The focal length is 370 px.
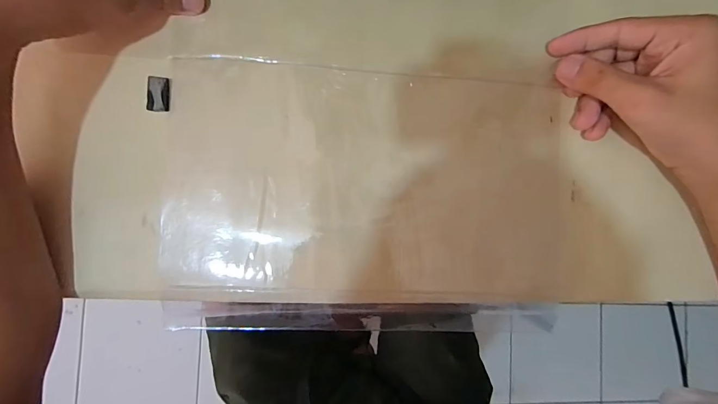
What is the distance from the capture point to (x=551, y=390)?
119.3 cm

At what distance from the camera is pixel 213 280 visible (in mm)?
252

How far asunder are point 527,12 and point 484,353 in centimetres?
118.8

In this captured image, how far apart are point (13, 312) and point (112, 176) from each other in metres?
0.093

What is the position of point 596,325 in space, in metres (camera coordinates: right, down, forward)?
(0.813, 0.422, 1.251)

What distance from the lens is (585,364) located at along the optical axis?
121.5 centimetres

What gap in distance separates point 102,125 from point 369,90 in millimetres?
179

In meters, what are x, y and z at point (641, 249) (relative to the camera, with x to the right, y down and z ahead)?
(0.223, 0.038, 0.289)

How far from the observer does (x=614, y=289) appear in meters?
0.285

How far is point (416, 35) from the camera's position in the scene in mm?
268

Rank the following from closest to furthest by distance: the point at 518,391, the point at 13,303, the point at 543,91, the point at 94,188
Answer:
1. the point at 13,303
2. the point at 94,188
3. the point at 543,91
4. the point at 518,391

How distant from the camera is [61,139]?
0.240 meters

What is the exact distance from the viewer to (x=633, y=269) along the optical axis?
0.942ft

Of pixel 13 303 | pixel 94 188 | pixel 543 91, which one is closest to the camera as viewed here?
pixel 13 303

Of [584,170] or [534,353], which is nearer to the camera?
[584,170]

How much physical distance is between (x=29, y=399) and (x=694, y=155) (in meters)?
0.445

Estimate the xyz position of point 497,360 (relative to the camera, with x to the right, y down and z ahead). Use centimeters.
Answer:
(46.3, 52.8, 122.2)

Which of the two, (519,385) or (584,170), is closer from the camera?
(584,170)

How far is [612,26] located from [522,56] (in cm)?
5.7

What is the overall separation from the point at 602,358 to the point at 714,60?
4.403ft

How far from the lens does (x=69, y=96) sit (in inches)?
9.84

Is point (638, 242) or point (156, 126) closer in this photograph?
point (156, 126)

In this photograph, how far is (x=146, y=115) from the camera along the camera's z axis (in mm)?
242
